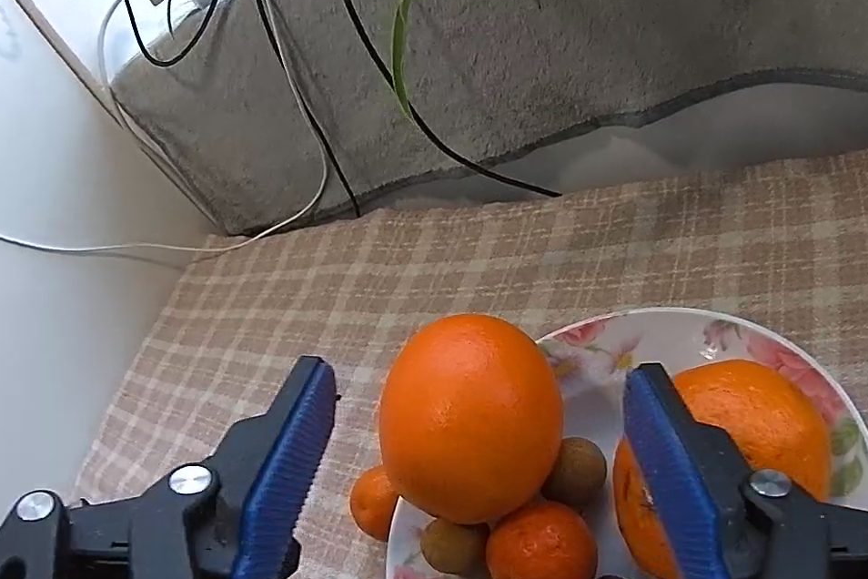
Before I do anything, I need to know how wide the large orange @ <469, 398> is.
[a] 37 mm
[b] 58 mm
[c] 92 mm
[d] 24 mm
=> b
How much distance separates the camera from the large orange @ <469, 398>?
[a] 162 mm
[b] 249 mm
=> a
